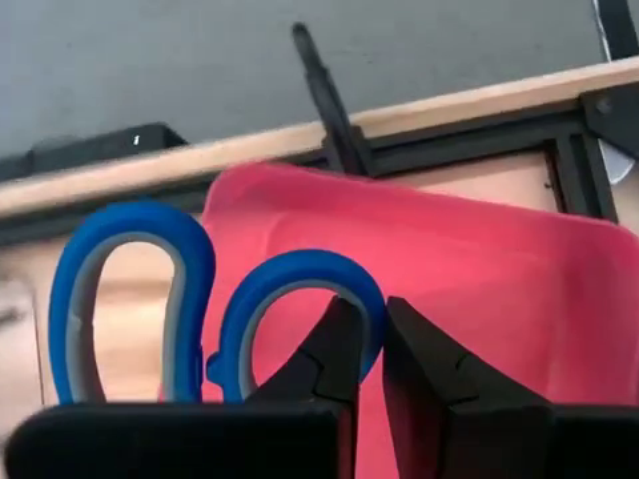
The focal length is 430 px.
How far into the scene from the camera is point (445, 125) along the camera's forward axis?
24.2cm

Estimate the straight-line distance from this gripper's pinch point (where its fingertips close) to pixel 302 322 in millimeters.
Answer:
146

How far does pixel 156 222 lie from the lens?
0.098 meters

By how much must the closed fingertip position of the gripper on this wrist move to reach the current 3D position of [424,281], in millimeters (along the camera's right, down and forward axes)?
(45, 4, 132)

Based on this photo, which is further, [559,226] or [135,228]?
[559,226]

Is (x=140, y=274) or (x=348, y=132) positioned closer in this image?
(x=348, y=132)

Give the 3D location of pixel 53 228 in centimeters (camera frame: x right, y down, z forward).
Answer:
(-17.6, -0.7, 29.0)

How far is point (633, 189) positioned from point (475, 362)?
0.215 metres

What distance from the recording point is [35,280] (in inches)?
11.57

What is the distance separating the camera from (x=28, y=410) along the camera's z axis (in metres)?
0.280

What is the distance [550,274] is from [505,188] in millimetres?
53

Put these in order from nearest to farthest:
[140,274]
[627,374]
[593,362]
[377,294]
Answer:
[377,294] → [627,374] → [593,362] → [140,274]

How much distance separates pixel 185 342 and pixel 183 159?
0.197 metres

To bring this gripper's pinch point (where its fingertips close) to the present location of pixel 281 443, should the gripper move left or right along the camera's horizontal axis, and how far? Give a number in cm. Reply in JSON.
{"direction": "left", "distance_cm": 1.6}

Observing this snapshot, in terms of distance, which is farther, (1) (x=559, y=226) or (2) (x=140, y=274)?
(2) (x=140, y=274)

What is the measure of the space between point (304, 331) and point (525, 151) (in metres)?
0.162

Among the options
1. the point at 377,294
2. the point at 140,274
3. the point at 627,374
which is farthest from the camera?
the point at 140,274

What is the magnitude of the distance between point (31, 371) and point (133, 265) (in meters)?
0.098

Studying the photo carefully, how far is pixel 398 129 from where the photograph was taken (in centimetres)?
24.6

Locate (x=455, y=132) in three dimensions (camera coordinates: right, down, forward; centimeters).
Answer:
(7.7, -6.0, 24.1)

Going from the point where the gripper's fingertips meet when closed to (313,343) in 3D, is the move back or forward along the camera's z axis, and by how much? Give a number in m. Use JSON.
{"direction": "back", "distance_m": 0.031}

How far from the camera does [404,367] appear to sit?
77 millimetres

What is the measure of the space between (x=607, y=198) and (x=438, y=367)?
0.195m

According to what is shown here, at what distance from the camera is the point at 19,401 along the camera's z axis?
0.283m

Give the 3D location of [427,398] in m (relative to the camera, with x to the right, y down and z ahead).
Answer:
(0.016, 0.024, 0.064)

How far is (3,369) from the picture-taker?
0.289m

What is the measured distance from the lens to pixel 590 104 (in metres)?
0.218
